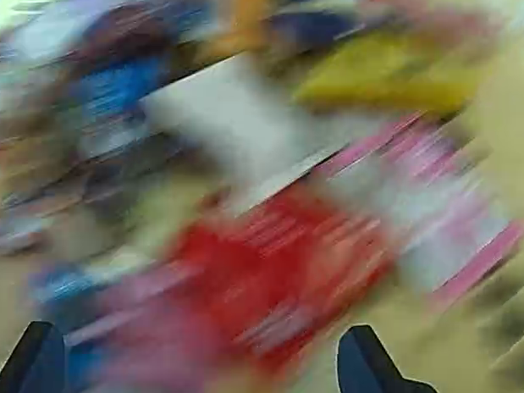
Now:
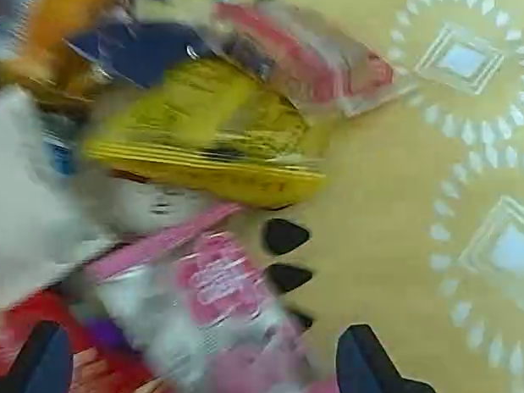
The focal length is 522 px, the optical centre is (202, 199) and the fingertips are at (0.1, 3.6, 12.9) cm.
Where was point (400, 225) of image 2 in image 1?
out of view
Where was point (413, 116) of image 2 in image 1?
[521, 52]
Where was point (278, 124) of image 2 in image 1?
[432, 58]
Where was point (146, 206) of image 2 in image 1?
[351, 125]
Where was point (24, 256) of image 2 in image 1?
[269, 164]
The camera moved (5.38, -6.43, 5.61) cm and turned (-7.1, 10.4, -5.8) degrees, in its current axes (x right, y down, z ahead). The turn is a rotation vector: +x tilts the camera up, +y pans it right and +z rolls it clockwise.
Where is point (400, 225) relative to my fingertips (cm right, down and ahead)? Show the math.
Match in image 1: out of view, so can't triangulate
Depth by eye ≈ 19.3 cm
Right of the camera ≈ 7.7 cm
Down from the camera ≈ 1.0 cm
Offset = (right, down, depth) − fingertips = (7.7, 1.0, 19.3) − (0.1, 3.6, 12.9) = (7.6, -2.6, 6.4) cm
Is that point where the fingertips would close? no
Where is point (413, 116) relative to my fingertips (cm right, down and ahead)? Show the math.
Match in image 1: (521, 52)
Lens distortion: too large to triangulate
Depth by eye ≈ 21.5 cm
Right of the camera ≈ 9.3 cm
Down from the camera ≈ -3.7 cm
Offset = (right, down, depth) − fingertips = (9.3, -3.7, 21.5) − (0.1, 3.6, 12.9) = (9.2, -7.3, 8.6) cm
Is that point where the fingertips would close? no
